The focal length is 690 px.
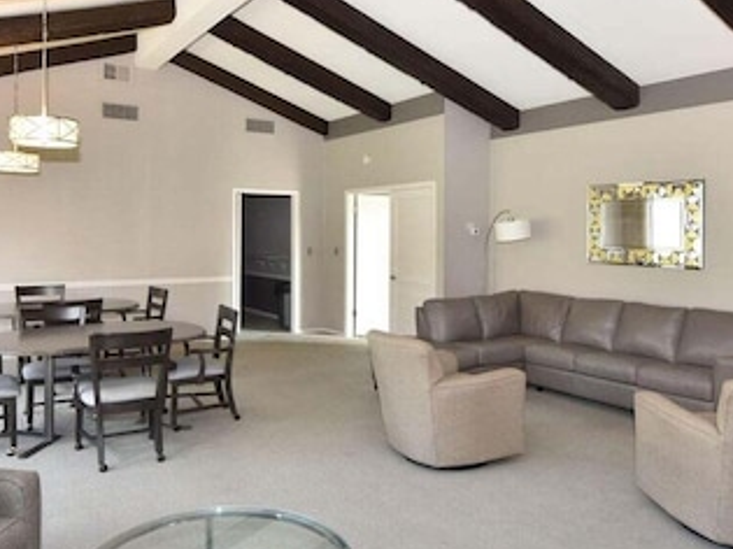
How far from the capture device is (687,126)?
6147mm

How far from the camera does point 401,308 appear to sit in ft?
29.2

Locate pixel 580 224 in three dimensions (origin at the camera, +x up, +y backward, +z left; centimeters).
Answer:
(52, -708, -216)

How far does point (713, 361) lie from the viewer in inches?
213

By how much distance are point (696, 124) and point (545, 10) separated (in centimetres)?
169

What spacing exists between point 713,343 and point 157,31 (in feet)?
20.3

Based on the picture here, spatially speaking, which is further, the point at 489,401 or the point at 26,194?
the point at 26,194

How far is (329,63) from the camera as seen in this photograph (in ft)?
26.5

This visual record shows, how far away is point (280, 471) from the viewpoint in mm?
4332

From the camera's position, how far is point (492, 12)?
564 cm

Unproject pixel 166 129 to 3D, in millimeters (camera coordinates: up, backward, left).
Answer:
(1880, -8758, 2580)

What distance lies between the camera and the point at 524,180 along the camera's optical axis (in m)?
7.69

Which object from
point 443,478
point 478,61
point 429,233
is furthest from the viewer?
point 429,233

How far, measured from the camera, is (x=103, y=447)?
4.34m

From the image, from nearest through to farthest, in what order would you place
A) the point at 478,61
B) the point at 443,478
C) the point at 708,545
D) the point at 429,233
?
the point at 708,545 < the point at 443,478 < the point at 478,61 < the point at 429,233

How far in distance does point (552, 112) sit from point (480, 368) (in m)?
2.91

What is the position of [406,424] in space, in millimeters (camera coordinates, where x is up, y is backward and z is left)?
(-938, -4442, -244)

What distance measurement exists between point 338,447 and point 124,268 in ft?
16.1

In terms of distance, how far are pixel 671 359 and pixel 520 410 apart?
2.00 meters

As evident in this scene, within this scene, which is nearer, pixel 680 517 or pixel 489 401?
pixel 680 517

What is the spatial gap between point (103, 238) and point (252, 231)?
13.0 feet

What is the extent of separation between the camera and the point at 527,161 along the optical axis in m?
7.67

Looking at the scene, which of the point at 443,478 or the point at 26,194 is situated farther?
the point at 26,194
